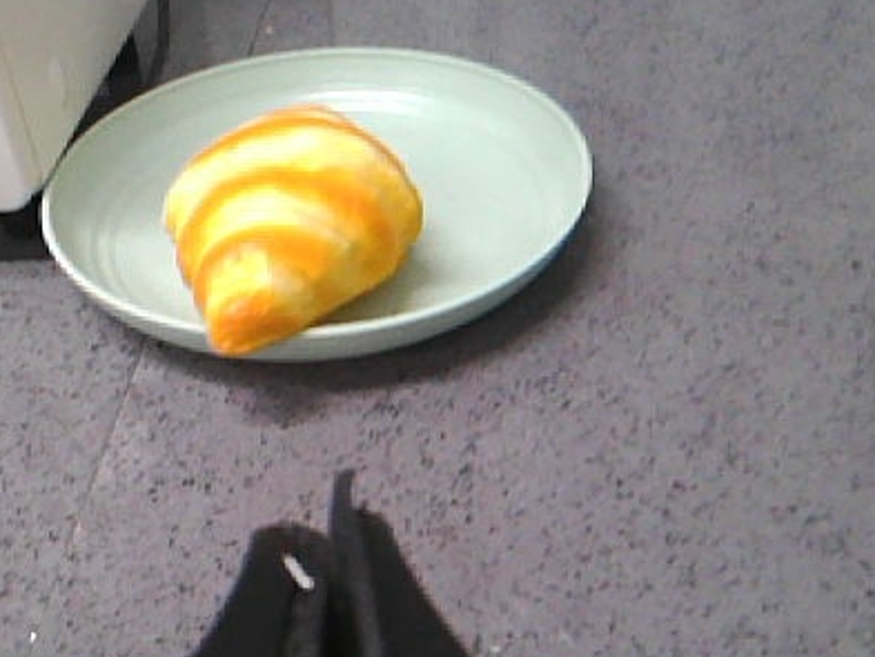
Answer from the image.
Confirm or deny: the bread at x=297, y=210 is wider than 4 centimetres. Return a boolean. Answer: true
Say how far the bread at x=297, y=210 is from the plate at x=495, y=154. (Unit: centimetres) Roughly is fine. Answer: 13
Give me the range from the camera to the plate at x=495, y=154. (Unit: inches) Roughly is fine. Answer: 17
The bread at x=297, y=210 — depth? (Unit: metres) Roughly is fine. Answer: 0.32
